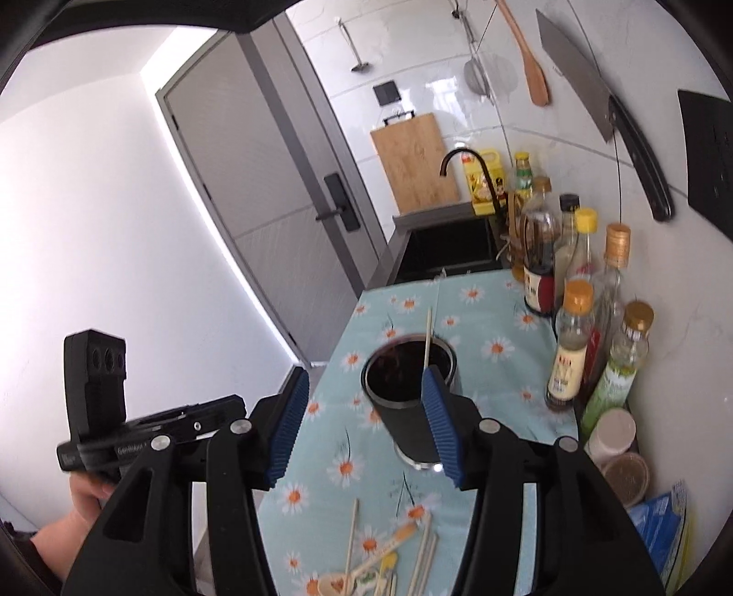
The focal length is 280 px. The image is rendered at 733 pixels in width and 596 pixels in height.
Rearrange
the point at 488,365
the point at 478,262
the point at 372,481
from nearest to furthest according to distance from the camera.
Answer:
1. the point at 372,481
2. the point at 488,365
3. the point at 478,262

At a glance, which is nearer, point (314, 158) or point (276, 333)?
point (314, 158)

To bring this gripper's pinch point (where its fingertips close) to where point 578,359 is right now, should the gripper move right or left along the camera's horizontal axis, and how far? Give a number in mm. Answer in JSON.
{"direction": "right", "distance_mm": 251}

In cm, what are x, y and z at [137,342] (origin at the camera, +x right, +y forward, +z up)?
(-108.1, 101.4, -18.2)

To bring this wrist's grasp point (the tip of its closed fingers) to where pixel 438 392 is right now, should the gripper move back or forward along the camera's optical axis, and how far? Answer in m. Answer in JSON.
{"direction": "back", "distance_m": 0.028}

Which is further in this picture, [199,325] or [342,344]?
[199,325]

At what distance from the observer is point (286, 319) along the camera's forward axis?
177.9 centimetres

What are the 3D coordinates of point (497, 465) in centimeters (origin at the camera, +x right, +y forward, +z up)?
(3.6, 6.0, -4.3)

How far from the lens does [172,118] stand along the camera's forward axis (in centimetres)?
105.3

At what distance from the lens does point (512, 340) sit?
458mm

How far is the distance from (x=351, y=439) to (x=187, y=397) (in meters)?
1.245

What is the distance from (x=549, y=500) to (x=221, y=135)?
157.6 centimetres

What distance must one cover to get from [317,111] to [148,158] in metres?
0.992

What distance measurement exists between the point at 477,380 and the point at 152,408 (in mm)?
1423

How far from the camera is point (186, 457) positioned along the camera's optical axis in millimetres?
65

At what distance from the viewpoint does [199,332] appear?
1360 mm

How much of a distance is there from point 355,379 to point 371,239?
85.3 centimetres

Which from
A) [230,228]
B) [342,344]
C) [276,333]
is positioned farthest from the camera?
[276,333]

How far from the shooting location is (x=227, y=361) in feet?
4.927

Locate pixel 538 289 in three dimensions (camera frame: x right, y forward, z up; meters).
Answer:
(0.319, 0.440, 0.027)

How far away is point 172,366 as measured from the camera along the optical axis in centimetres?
117.7

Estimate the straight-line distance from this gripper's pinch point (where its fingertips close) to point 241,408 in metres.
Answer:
0.117

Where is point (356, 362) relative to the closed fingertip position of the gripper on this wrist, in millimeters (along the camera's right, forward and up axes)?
(-16, 446, -84)

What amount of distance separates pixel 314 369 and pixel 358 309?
1392 mm

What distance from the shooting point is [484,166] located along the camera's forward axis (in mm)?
770

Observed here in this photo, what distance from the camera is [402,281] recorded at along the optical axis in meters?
0.840

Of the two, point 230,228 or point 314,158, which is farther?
point 230,228
